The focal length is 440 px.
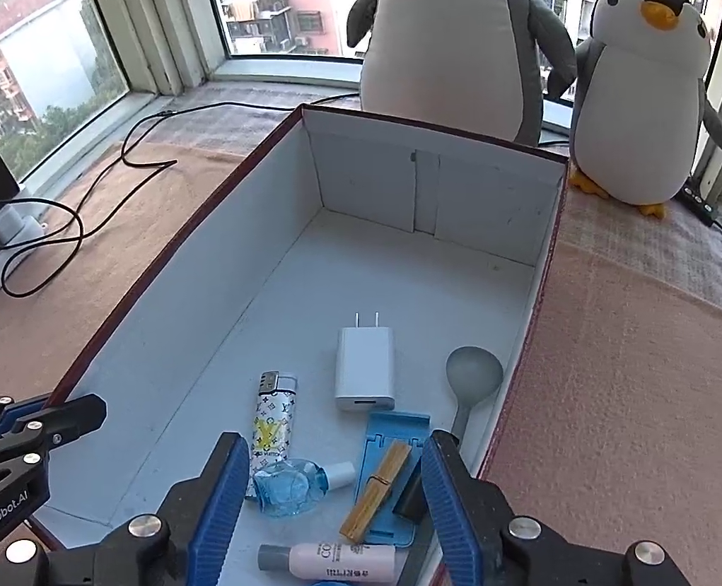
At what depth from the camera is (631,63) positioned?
0.879 feet

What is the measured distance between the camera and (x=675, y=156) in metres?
0.295

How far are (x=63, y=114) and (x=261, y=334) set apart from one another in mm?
482

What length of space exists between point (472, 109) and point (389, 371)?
24.3cm

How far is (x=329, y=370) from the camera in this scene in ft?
0.909

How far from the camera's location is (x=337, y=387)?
0.805 feet

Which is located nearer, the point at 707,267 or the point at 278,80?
the point at 707,267

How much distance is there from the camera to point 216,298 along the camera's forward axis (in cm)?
27.2

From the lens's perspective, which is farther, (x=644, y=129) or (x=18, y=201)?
(x=18, y=201)

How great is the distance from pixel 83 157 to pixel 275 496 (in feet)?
1.723

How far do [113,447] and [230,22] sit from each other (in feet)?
1.966

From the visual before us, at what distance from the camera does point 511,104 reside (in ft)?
1.116

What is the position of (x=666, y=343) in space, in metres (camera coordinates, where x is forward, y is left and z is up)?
(0.268, -0.230, -0.032)

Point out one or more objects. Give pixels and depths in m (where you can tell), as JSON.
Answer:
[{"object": "blue plastic stand", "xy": [389, 431], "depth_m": 0.245}, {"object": "grey spoon", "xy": [474, 377], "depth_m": 0.263}, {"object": "patterned lighter", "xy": [271, 422], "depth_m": 0.246}, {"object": "pale pink tube", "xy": [332, 562], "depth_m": 0.187}, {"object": "white charger", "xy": [365, 367], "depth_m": 0.251}, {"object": "clear blue bottle", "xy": [292, 483]}]

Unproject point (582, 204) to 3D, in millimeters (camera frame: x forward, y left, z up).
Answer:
(363, -205, 85)

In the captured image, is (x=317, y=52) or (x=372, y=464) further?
(x=317, y=52)

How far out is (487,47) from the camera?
30.9cm

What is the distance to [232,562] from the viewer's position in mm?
204
